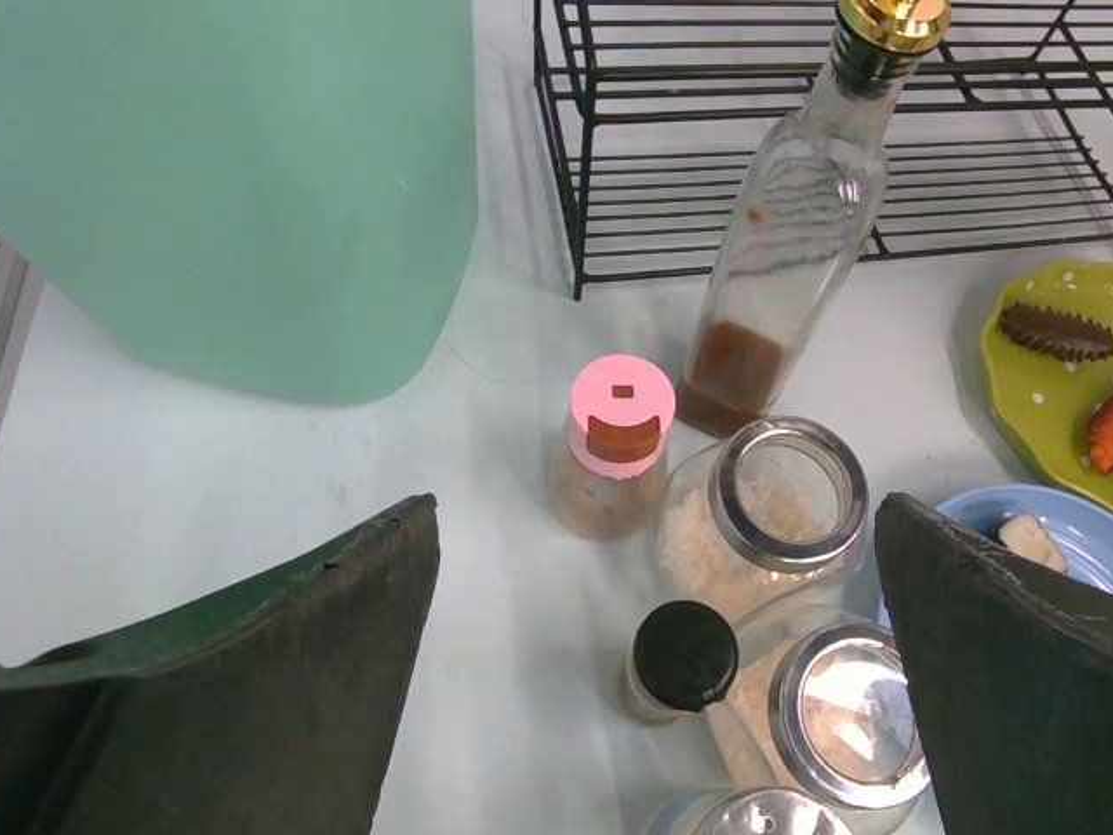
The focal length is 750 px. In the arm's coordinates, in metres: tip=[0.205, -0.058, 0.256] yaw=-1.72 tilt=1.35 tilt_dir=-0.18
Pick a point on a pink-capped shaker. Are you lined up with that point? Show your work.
Pink-capped shaker: pixel (618, 435)
Going straight down, the gripper lands at: (597, 688)
Gap right in the picture ≈ 0.001 m
Gap up in the picture ≈ 0.089 m
Picture right, in the arm's axes = (cos(yaw), sin(yaw)) = (cos(-1.72), sin(-1.72)) = (-0.149, -0.989)
Picture up, in the arm's axes = (-sin(yaw), cos(yaw)) = (0.989, -0.149)
Move = gap right × picture right + gap up × picture up = 0.001 × (-0.149, -0.989) + 0.089 × (0.989, -0.149) = (0.088, -0.014) m
Goal = tip + move = (0.205, -0.058) + (0.088, -0.014) = (0.293, -0.072) m
Length of the move = √(0.088² + (-0.014)²) = 0.089 m
Lined up (within 0.02 m)? 0.089 ≥ 0.02, so no
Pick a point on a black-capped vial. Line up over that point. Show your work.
Black-capped vial: pixel (682, 660)
Going straight down, the gripper lands at: (597, 688)
Gap right in the picture ≈ 0.028 m
Gap up in the picture ≈ -0.003 m
Picture right, in the arm's axes = (cos(yaw), sin(yaw)) = (cos(-1.72), sin(-1.72)) = (-0.149, -0.989)
Picture up, in the arm's axes = (-sin(yaw), cos(yaw)) = (0.989, -0.149)
Move = gap right × picture right + gap up × picture up = 0.028 × (-0.149, -0.989) + (-0.003) × (0.989, -0.149) = (-0.007, -0.027) m
Goal = tip + move = (0.205, -0.058) + (-0.007, -0.027) = (0.198, -0.085) m
Length of the move = √((-0.007)² + (-0.027)²) = 0.028 m
Lined up before moving (within 0.02 m)? 0.028 ≥ 0.02, so no
